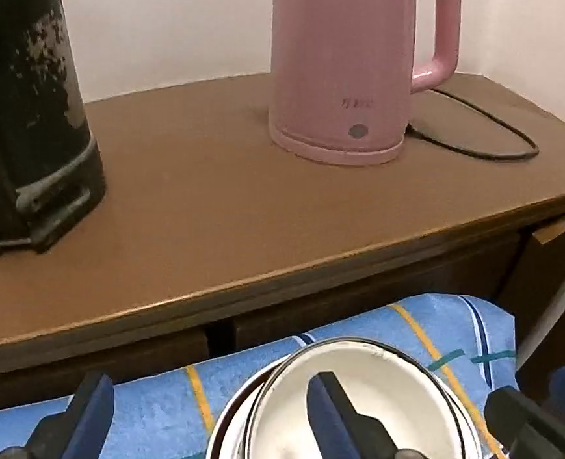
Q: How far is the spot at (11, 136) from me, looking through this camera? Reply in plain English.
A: I'd estimate 206 millimeters.
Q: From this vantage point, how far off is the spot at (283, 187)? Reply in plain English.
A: Close to 328 millimeters.
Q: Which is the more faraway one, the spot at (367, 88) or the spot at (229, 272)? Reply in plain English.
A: The spot at (367, 88), by depth.
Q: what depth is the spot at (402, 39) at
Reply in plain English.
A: Maybe 318 millimeters.
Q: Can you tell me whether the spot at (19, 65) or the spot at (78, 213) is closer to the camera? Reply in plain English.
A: Looks like the spot at (19, 65).
